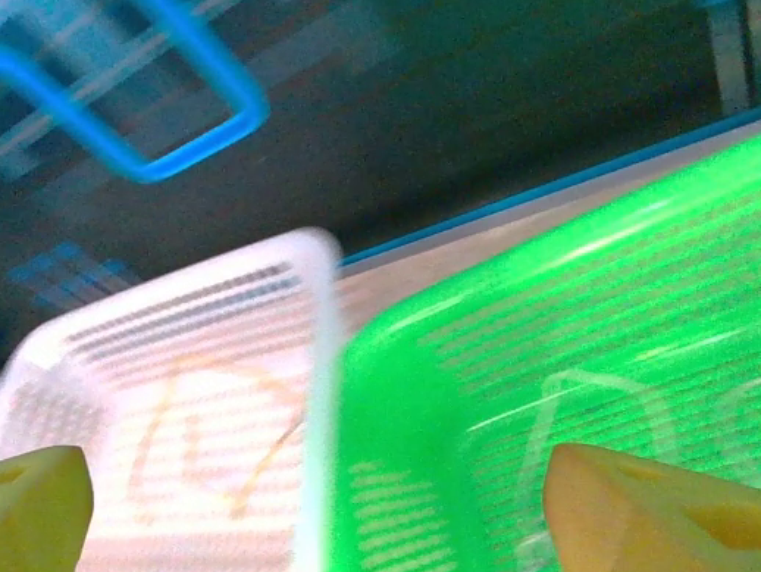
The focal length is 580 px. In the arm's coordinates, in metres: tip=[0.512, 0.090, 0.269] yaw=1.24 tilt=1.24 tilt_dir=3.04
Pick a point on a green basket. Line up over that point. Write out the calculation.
Green basket: at (541, 388)
Spot straight below the gripper: below the picture
Offset right in the picture ≈ -0.003 m
Offset up in the picture ≈ 0.123 m
Picture right, in the arm's axes = (cos(yaw), sin(yaw)) = (cos(1.24), sin(1.24)) = (0.325, 0.946)
Picture up, in the arm's axes = (-sin(yaw), cos(yaw)) = (-0.946, 0.325)
Move = offset right · picture right + offset up · picture up = -0.003 · (0.325, 0.946) + 0.123 · (-0.946, 0.325) = (-0.117, 0.037) m
Goal = tip + move = (0.512, 0.090) + (-0.117, 0.037) = (0.395, 0.127) m
Distance to move = √((-0.117)² + 0.037²) = 0.123 m
Lined up before moving (within 0.02 m)? 0.123 ≥ 0.02, so no
